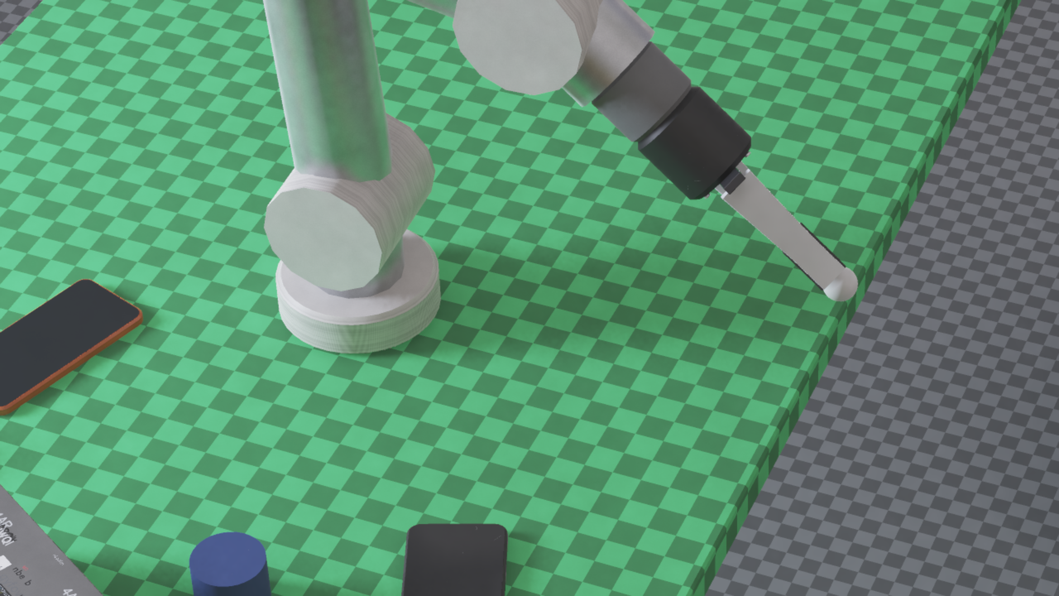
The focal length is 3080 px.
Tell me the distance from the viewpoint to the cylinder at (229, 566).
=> 2.01 m.
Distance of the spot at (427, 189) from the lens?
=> 2.23 m.
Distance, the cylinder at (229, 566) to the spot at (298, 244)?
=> 0.28 m.
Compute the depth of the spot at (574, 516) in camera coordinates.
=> 2.10 m.
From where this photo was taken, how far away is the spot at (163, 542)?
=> 2.09 m.
